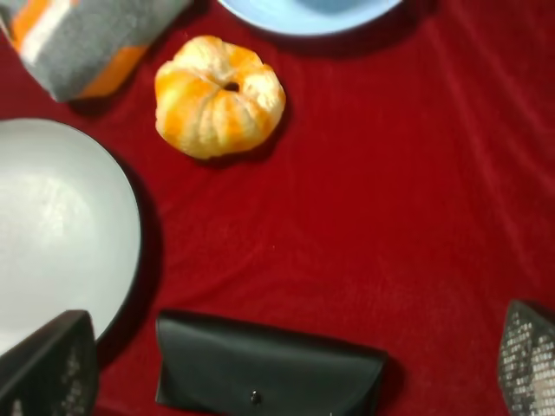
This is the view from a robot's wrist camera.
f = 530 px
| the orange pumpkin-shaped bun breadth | 10.5 cm |
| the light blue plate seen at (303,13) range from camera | 46.7 cm |
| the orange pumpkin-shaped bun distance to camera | 42.6 cm |
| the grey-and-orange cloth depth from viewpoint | 44.5 cm |
